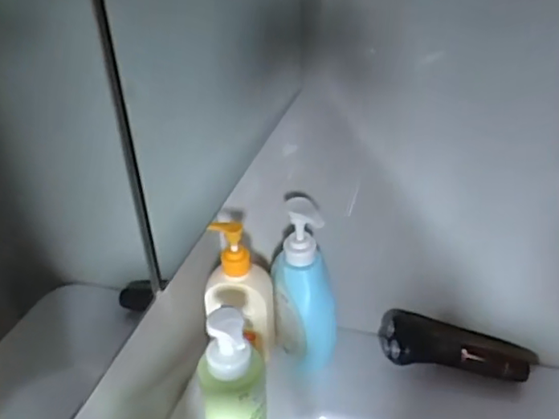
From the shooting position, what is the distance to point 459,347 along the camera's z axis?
0.685 meters

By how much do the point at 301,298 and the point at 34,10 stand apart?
41.5cm

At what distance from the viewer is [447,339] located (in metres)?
0.690

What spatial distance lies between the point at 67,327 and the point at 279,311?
1.047 feet

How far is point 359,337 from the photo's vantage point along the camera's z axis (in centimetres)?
75.1

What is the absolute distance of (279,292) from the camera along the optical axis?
0.663 meters

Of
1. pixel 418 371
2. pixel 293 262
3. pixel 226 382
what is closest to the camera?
pixel 226 382

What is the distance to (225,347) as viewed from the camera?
571mm

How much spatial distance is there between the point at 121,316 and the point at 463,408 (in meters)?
0.439

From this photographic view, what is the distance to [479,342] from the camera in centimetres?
69.0

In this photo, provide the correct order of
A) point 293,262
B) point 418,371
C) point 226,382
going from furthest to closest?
point 418,371 > point 293,262 > point 226,382

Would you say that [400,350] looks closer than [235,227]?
No

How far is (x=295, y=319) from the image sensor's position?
0.649 m

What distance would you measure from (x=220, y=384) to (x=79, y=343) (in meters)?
0.288

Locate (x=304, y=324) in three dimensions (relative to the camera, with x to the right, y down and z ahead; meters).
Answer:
(0.028, 0.126, 0.650)

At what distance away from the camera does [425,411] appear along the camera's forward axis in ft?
2.178

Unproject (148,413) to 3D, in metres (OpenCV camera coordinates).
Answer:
(-0.141, 0.220, 0.639)

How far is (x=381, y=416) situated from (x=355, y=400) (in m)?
0.035

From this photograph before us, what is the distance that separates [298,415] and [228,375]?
131mm

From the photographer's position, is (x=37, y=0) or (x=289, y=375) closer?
(x=37, y=0)

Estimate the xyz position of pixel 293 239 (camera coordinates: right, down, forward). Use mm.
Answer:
(15, 32, 638)

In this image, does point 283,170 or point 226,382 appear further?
point 283,170

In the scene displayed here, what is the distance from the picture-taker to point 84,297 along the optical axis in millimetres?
842
